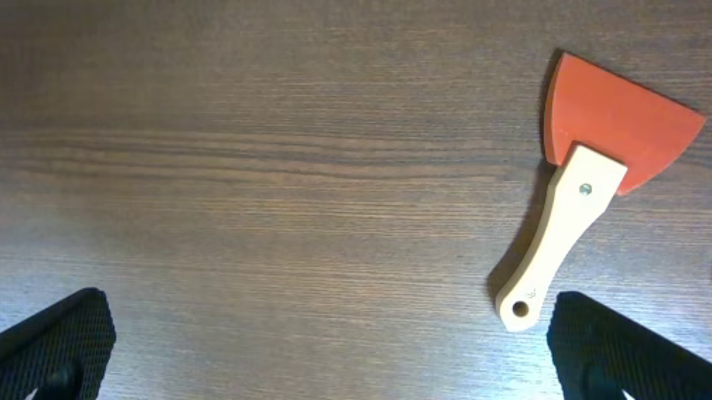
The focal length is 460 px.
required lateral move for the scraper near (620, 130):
right
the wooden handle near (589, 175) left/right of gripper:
right
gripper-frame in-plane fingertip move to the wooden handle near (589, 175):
16.8 cm right, 6.9 cm down
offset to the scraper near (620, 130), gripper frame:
19.0 cm right, 4.4 cm down, 20.3 cm forward
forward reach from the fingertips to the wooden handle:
18.8 cm
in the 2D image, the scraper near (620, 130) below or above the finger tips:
above
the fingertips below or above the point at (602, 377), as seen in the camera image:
above
